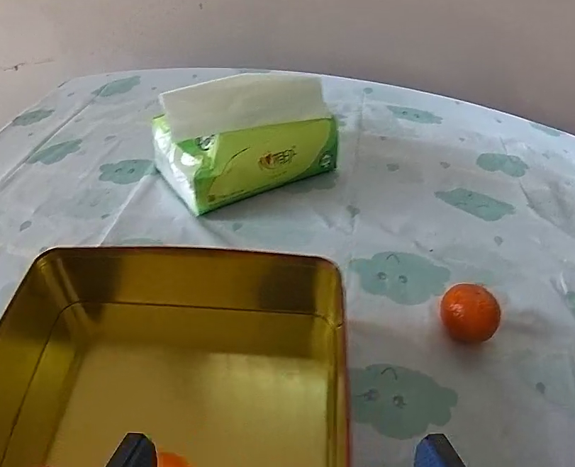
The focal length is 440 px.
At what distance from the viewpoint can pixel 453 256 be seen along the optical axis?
0.996 ft

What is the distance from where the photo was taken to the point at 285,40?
0.770 m

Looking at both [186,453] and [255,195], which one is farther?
[255,195]

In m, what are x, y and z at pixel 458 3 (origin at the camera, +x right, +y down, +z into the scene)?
(0.290, -0.418, 0.651)

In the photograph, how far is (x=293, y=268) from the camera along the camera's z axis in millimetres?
228

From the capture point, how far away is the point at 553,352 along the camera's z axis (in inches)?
9.42

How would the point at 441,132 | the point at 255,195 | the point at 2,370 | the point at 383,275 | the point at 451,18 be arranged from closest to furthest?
the point at 2,370, the point at 383,275, the point at 255,195, the point at 441,132, the point at 451,18

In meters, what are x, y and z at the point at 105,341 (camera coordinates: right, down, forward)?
(-0.109, 0.060, 0.238)

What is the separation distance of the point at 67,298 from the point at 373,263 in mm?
203

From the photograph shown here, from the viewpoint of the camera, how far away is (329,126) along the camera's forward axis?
13.75 inches

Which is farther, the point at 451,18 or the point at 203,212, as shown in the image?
the point at 451,18

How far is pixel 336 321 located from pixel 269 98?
7.57 inches

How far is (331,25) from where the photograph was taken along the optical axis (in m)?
0.733

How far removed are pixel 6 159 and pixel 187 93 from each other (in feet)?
0.911

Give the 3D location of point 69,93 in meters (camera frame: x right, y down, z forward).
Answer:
(-0.315, -0.222, 0.570)

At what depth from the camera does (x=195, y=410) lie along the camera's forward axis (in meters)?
0.207

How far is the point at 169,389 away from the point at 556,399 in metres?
0.227

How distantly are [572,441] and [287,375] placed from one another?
0.567 feet

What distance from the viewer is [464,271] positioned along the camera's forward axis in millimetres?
292

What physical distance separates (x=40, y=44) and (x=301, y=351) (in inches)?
39.61

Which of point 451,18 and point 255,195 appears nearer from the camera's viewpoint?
point 255,195

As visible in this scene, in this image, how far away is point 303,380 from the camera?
0.731ft

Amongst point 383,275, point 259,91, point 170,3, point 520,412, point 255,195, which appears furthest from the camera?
point 170,3
